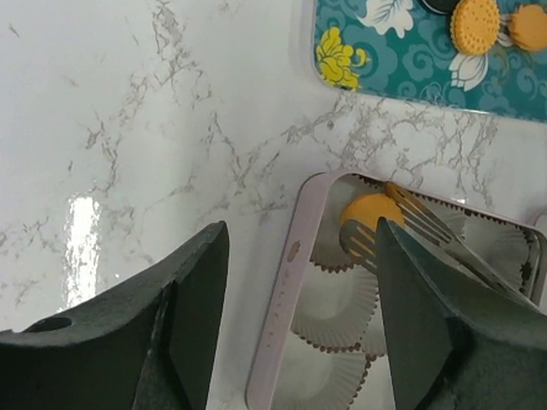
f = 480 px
Q: gripper has to go left to reach the teal tray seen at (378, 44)? Yes or no?
A: No.
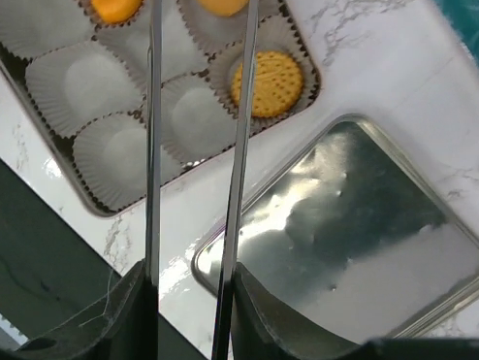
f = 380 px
Q: gripper has to go left to reach the teal flowered rectangular tray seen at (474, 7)? Yes or no?
A: No.
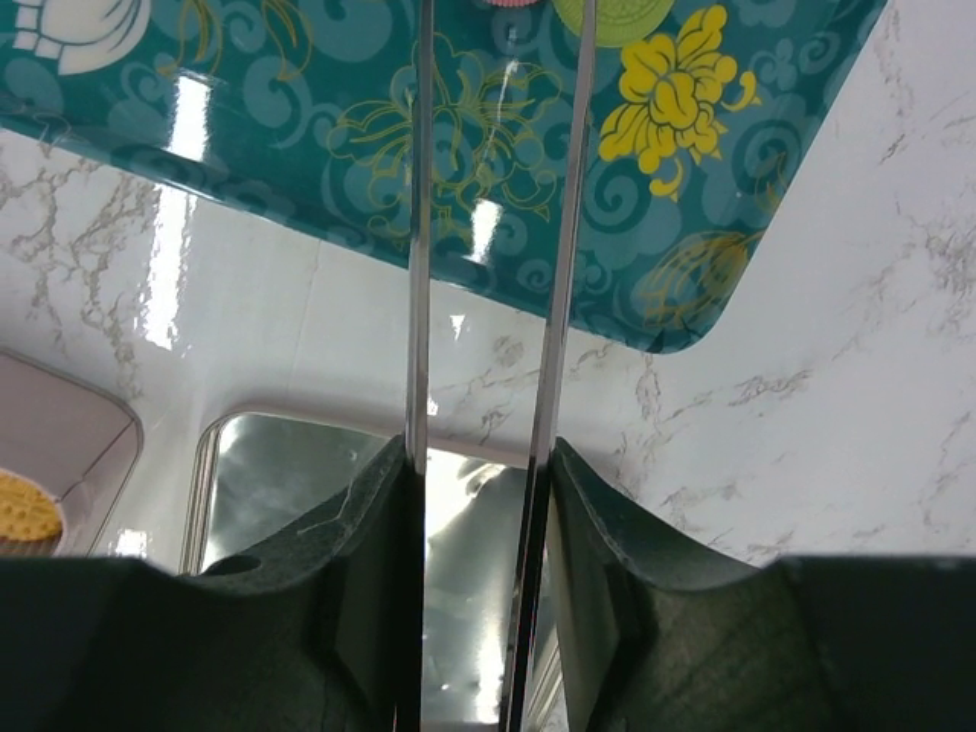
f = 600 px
Q: gripper has to go left to reach the teal flowered rectangular tray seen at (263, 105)? Yes or no?
A: Yes.
